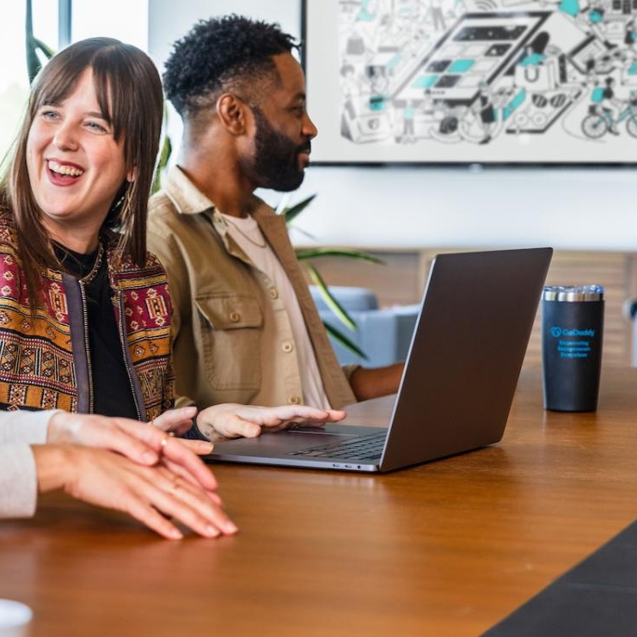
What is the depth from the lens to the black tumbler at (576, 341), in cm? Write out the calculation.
Opposite edges: (572, 286), (572, 412)
Physical size parallel to the image plane ≈ 19.2 cm
Apparent size = 412 - 286 = 126 px
Focal length ≈ 1310 px
Distance from the camera = focal length · physical size / apparent size = 1310 · 19.2 / 126 = 199.6 cm
